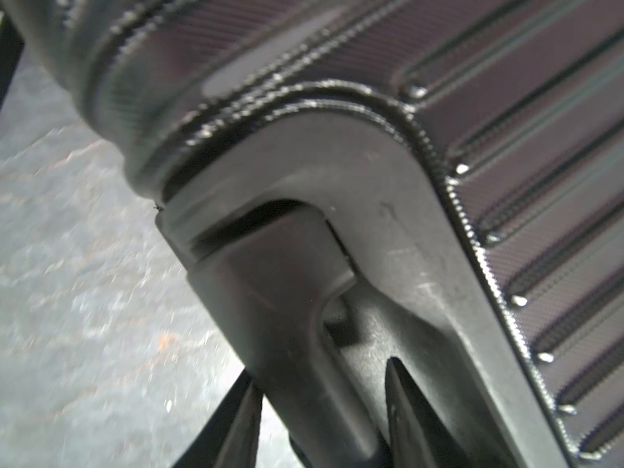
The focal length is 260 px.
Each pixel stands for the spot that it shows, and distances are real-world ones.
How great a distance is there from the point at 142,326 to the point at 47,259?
0.307ft

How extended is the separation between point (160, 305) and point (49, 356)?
0.317ft

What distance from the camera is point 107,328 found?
9.52 inches

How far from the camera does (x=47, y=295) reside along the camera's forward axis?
0.765ft

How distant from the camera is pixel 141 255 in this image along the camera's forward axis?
24.3cm

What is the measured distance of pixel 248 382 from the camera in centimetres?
8.4

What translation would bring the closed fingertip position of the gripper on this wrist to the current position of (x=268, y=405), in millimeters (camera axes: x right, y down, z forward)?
(-47, 113, 171)

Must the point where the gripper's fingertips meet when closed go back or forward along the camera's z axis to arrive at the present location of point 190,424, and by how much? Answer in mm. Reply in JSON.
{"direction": "forward", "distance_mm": 161}

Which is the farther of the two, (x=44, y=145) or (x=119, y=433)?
(x=119, y=433)

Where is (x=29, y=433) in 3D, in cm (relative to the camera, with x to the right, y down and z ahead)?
(-24.3, 16.1, 23.6)

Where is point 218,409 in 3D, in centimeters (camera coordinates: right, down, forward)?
(-2.6, 4.5, 7.4)

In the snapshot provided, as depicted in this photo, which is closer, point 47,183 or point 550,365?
point 550,365

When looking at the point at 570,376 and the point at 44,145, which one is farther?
the point at 44,145

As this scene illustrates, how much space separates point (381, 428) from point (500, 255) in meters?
0.064

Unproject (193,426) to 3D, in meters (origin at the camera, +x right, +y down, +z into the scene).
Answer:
(-0.113, 0.172, 0.258)

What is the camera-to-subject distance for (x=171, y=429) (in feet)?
0.834

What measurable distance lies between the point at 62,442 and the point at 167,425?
0.085 metres

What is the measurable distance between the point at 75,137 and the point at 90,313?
14.4 centimetres

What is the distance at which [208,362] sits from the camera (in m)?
0.257

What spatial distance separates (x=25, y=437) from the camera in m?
0.236

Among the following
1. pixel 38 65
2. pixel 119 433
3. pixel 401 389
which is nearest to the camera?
pixel 401 389

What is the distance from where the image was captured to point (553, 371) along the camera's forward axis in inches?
3.59

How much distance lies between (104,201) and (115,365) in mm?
138

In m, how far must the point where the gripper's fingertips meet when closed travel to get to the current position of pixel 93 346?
0.249

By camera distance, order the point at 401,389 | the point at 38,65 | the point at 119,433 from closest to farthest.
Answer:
1. the point at 401,389
2. the point at 38,65
3. the point at 119,433

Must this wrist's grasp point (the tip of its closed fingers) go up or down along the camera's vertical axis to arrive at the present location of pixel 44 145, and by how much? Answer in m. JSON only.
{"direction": "up", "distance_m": 0.119}

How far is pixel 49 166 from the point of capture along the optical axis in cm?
22.8
